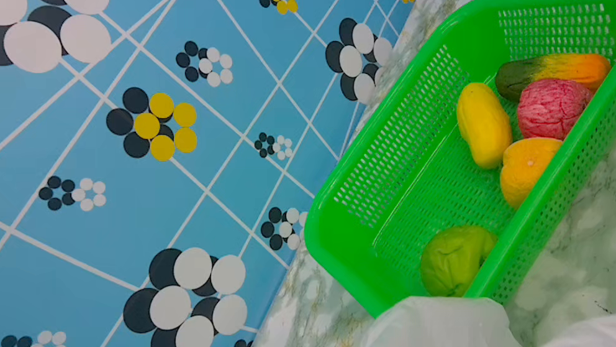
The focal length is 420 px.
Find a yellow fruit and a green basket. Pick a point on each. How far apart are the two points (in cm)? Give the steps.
Yellow fruit: at (528, 157), depth ≈ 38.6 cm
Green basket: at (408, 185), depth ≈ 56.6 cm
Difference in the image plane ≈ 7.7 cm
Depth difference = 56.6 - 38.6 = 18.0 cm
Distance = sqrt(difference in the image plane^2 + depth difference^2) = sqrt(7.7^2 + 18.0^2) = 19.6 cm
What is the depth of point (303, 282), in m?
0.613
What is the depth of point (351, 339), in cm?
49.6
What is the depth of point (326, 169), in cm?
74.5
